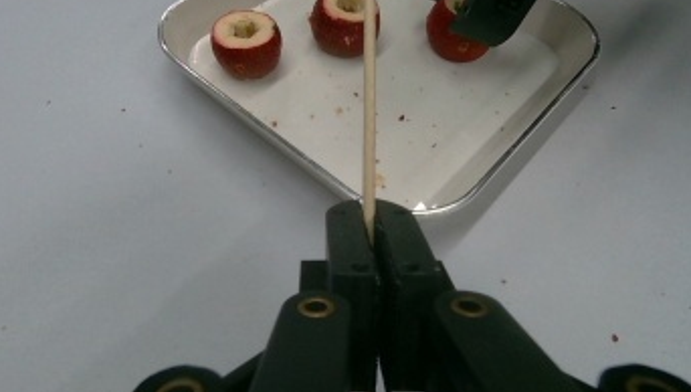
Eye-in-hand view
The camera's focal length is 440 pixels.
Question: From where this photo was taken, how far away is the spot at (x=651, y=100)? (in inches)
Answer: Roughly 8.1 inches.

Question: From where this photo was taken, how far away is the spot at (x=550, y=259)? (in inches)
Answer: Roughly 6.1 inches.

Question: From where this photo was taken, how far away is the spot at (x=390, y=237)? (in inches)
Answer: Roughly 3.4 inches.

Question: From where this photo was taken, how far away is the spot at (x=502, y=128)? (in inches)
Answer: Roughly 7.3 inches.

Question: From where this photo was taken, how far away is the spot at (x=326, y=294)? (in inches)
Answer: Roughly 2.9 inches.

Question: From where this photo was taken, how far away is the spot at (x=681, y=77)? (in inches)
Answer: Roughly 8.5 inches.

